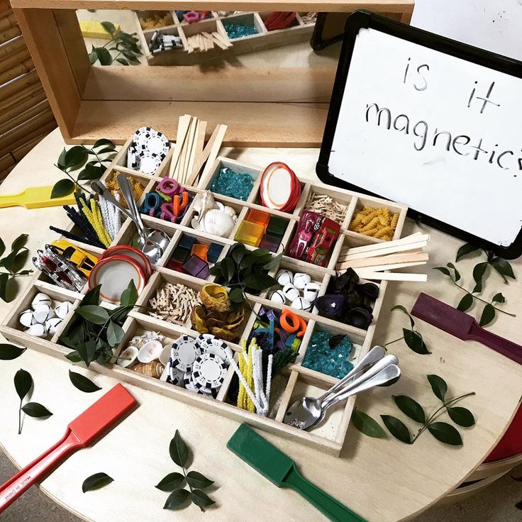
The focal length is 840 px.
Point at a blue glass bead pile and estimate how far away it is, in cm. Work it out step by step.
Position in the image: (328, 355)
Edge pixels: (308, 347), (352, 365)
Apparent size = √((352 − 308)² + (365 − 347)²) = 48 px
Actual size ≈ 5.3 cm
Distance = focal length × actual size ÷ apparent size = 840 × 5.3 ÷ 48 = 92.8 cm
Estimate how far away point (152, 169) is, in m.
1.06
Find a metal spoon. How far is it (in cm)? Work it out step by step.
Position in the image: (315, 406)
Edge pixels: (286, 423), (393, 355)
Apparent size = √((393 − 286)² + (423 − 355)²) = 127 px
Actual size ≈ 13.5 cm
Distance = focal length × actual size ÷ apparent size = 840 × 13.5 ÷ 127 = 89.3 cm
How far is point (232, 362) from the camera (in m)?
0.89
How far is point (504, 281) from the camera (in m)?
1.00
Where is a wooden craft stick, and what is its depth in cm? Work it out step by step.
Position in the image: (386, 259)
Edge pixels: (337, 265), (428, 255)
Apparent size = √((428 − 337)² + (265 − 255)²) = 92 px
Actual size ≈ 10.5 cm
Distance = focal length × actual size ÷ apparent size = 840 × 10.5 ÷ 92 = 95.9 cm
